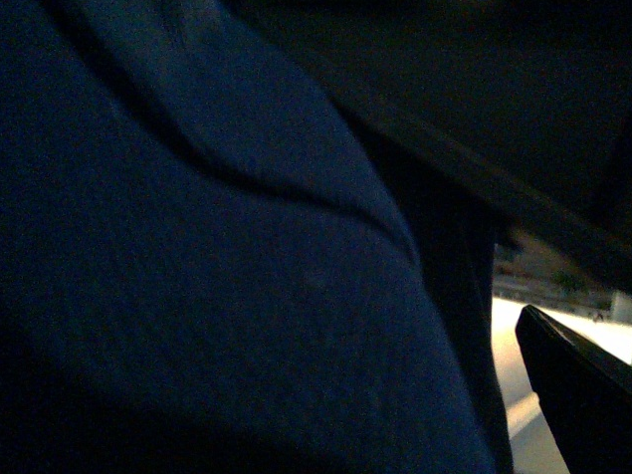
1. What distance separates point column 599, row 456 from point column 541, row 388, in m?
Somewhere around 0.017 m.
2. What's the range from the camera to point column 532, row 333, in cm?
That's 9.4 cm.
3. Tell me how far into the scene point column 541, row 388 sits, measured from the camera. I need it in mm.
The camera is 90 mm from point column 541, row 388.
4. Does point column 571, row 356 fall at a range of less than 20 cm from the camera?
Yes.
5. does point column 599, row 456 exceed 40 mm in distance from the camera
Yes.
